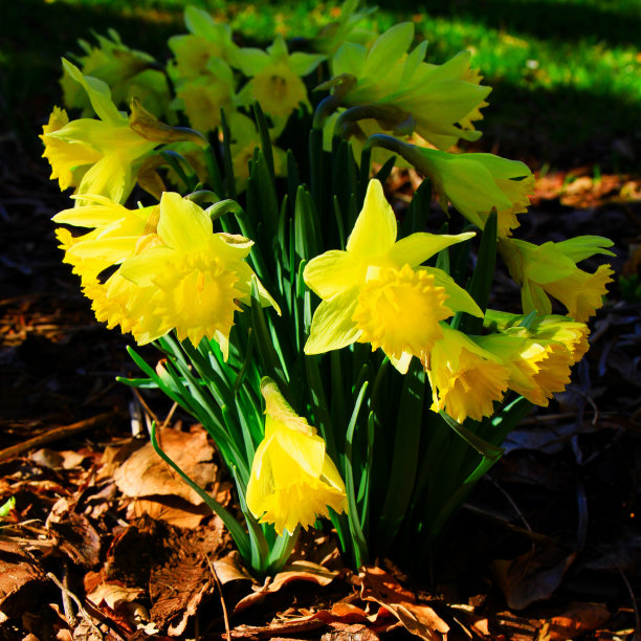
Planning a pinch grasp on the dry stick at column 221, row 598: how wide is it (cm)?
0.2 centimeters

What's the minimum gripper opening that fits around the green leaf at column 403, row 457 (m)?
0.011 meters

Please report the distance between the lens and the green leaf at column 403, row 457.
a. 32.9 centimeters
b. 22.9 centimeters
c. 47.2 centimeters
c.

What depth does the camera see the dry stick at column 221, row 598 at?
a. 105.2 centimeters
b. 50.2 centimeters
b.

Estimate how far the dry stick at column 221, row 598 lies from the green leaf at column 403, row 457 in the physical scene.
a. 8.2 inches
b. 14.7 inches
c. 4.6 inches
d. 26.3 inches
c.

